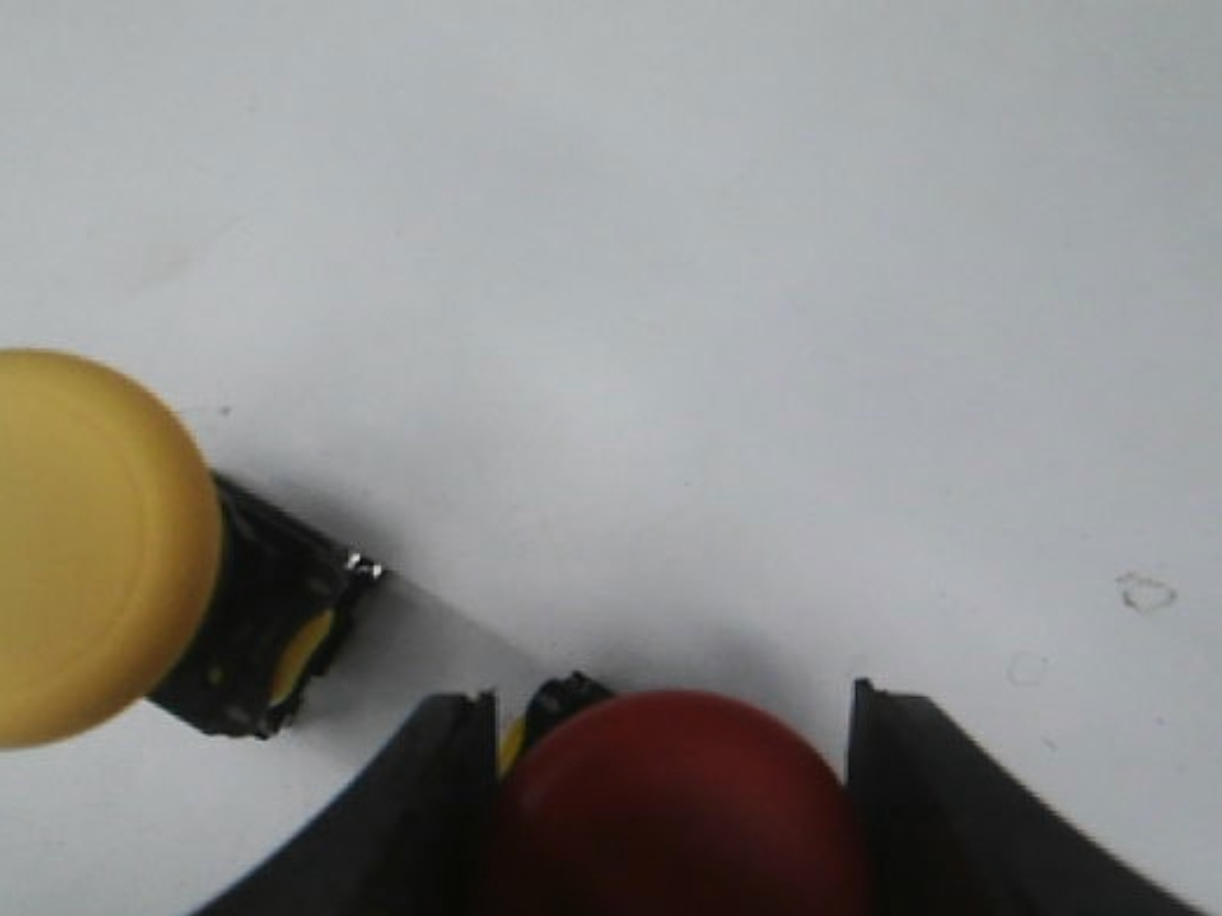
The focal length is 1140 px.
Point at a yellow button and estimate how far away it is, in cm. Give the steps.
Position in the image: (71, 531)
Edges: (70, 356), (70, 734)
Size in pixels = 734 − 356 = 378 px
Real size ≈ 3.6 cm
Distance = focal length × real size / size in pixels = 1140 × 3.6 / 378 = 10.9 cm
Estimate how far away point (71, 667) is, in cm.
10.7
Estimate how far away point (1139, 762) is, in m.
0.185
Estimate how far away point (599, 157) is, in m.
0.198
